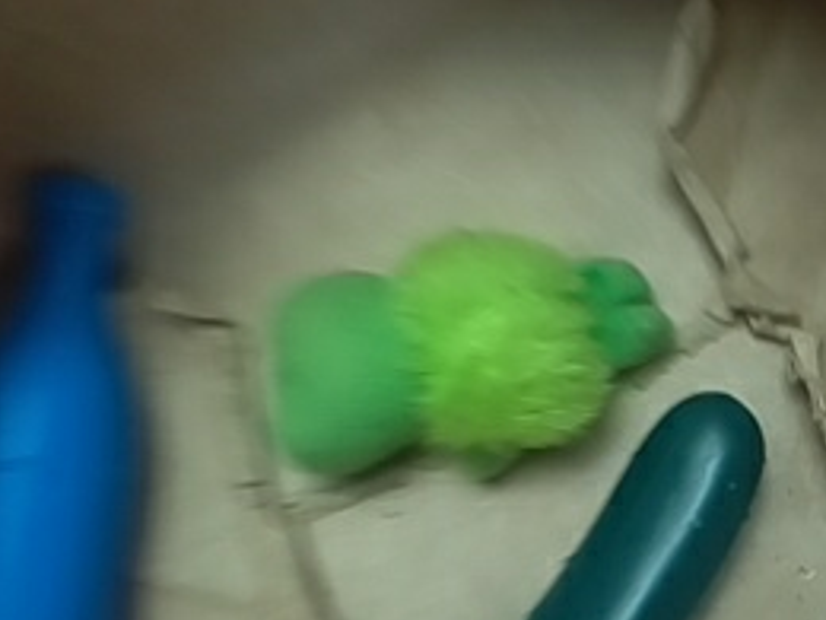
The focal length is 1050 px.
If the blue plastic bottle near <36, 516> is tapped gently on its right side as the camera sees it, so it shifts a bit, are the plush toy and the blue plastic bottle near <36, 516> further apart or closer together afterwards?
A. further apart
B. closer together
A
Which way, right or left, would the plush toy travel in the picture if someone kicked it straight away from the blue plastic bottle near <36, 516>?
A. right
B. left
A
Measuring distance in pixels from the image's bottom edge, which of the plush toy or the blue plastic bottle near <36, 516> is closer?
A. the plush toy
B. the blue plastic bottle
B
